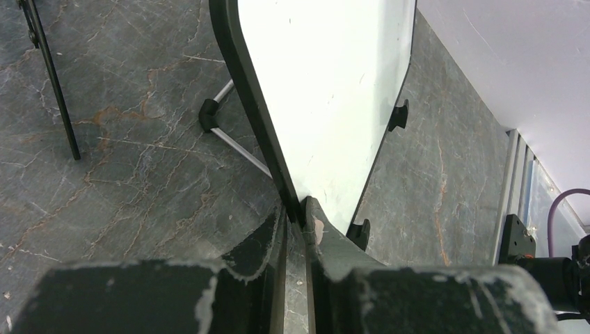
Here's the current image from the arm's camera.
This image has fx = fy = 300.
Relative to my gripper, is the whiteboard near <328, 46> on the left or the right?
right
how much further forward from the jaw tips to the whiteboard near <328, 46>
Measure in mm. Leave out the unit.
41
